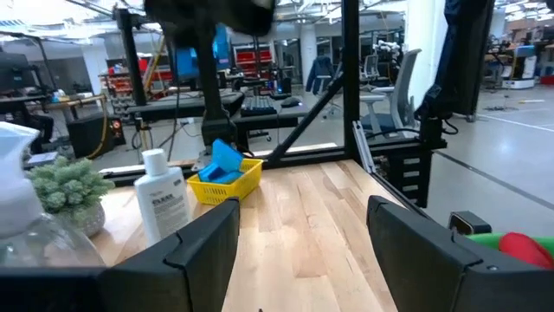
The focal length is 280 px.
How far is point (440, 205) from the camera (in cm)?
232.6
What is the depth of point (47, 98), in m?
4.040
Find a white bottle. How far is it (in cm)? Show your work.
Position in the image: (160, 186)
Opposite edges: (138, 200), (185, 190)
Apparent span = √((185 − 138)² + (200 − 190)²) = 48 px
Real span ≈ 6.2 cm
Distance from the camera = focal length × real span ÷ apparent span = 280 × 6.2 ÷ 48 = 36.2 cm
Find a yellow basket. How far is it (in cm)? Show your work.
Position in the image: (212, 193)
Opposite edges: (195, 194), (261, 173)
Apparent span = √((261 − 195)² + (194 − 173)²) = 69 px
Real span ≈ 15.7 cm
Distance from the camera = focal length × real span ÷ apparent span = 280 × 15.7 ÷ 69 = 63.7 cm
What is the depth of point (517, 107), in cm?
524.8
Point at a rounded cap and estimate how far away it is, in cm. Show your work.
Position in the image: (152, 155)
Opposite edges: (152, 149), (158, 174)
Apparent span = √((158 − 152)² + (174 − 149)²) = 26 px
Real span ≈ 3.4 cm
Distance from the camera = focal length × real span ÷ apparent span = 280 × 3.4 ÷ 26 = 36.6 cm
